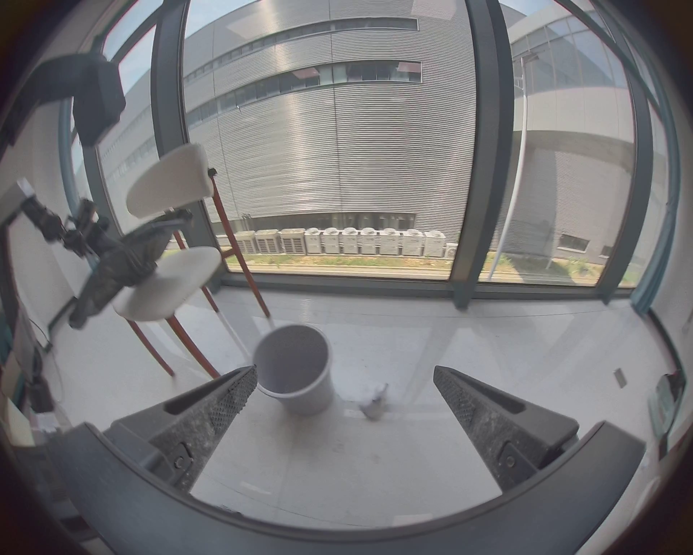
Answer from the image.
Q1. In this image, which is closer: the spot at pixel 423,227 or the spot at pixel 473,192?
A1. spot at pixel 473,192

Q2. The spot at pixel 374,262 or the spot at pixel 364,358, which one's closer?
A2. spot at pixel 364,358

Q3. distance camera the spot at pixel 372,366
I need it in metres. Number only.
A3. 0.671

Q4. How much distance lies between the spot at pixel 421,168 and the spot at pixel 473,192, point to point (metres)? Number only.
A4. 0.245

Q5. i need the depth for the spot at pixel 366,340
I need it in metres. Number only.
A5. 0.765

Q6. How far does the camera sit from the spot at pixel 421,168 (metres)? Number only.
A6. 0.689

